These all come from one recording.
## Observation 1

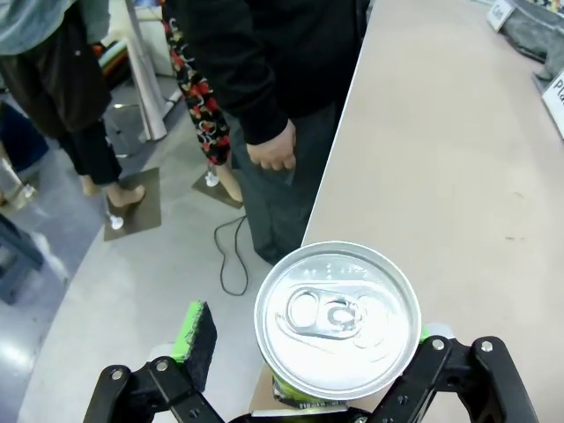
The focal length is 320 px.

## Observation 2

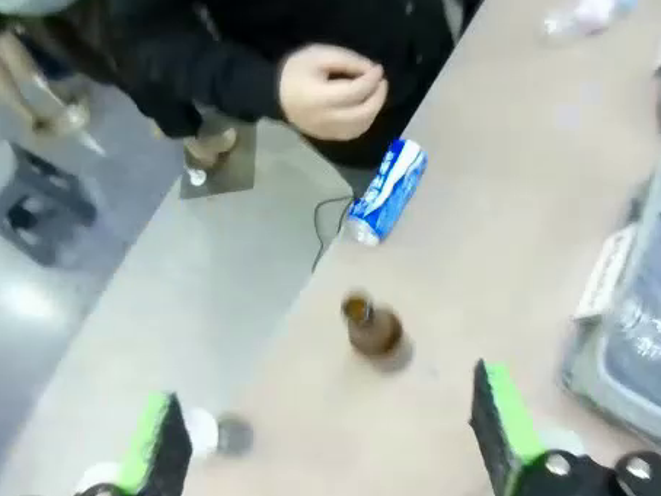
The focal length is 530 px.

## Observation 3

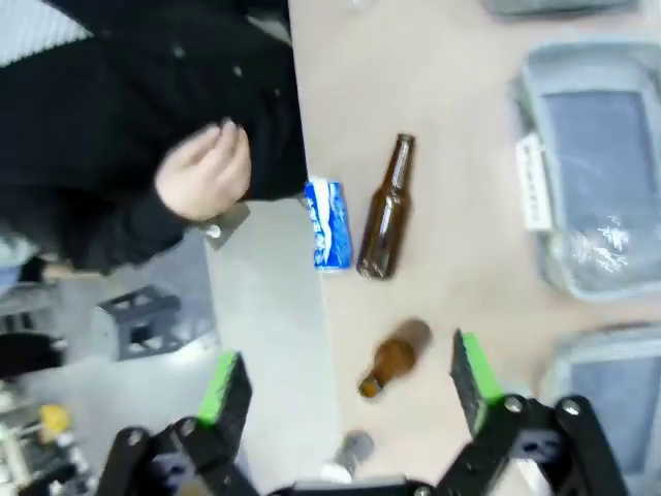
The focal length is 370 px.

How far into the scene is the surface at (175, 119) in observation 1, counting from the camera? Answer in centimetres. 178.6 centimeters
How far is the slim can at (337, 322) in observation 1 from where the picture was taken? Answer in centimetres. 9.5 centimeters
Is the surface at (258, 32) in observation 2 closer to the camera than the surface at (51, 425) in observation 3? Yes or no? yes
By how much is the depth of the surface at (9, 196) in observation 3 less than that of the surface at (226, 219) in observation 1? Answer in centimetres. 100.3 centimeters
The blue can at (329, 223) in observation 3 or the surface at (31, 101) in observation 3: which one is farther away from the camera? the blue can at (329, 223) in observation 3
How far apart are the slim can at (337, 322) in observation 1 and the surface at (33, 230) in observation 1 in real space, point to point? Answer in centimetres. 188.8 centimeters
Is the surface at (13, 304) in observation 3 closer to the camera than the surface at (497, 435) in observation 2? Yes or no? no
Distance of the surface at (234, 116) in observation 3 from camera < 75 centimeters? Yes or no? yes
